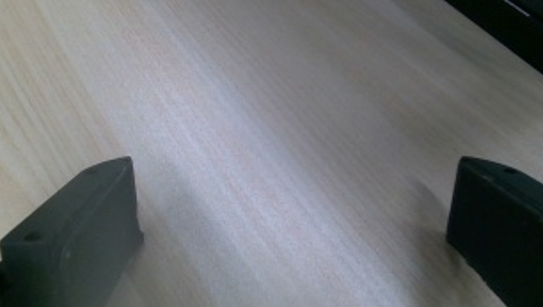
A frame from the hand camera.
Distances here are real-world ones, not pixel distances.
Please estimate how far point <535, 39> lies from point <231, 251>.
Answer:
It comes to 12cm.
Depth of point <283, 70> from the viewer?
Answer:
It's roughly 13cm from the lens.
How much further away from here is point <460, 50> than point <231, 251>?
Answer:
3cm more distance.
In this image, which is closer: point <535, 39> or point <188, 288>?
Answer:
Point <188, 288> is closest.
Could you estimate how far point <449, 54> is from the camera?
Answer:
It's roughly 13cm from the lens.
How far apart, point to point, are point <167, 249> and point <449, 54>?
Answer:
~11cm
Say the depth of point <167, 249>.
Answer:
10cm, roughly.
